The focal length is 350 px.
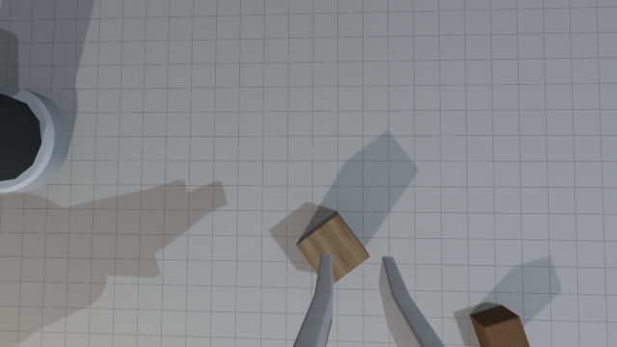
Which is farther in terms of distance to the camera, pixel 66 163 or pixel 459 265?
pixel 66 163

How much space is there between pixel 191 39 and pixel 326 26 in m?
0.118

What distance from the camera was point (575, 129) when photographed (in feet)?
0.924

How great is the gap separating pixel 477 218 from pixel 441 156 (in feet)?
0.190

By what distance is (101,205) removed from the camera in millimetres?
302

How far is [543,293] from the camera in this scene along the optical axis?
27.7cm

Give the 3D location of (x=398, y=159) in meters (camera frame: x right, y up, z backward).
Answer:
(0.075, 0.012, -0.289)

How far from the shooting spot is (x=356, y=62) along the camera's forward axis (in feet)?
0.966

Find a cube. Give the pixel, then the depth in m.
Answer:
[498, 328], 0.252 m

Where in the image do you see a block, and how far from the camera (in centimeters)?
(334,244), 25.1 centimeters

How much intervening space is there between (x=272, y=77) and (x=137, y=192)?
15.2 centimetres

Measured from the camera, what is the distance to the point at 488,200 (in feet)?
0.929

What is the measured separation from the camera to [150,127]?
0.302 metres

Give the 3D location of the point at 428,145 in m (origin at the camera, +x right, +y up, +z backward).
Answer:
(0.099, 0.023, -0.288)

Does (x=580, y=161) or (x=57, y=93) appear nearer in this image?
(x=580, y=161)

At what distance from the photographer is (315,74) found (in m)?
0.296

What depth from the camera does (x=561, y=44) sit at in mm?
285

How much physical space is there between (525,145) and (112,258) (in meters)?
0.359
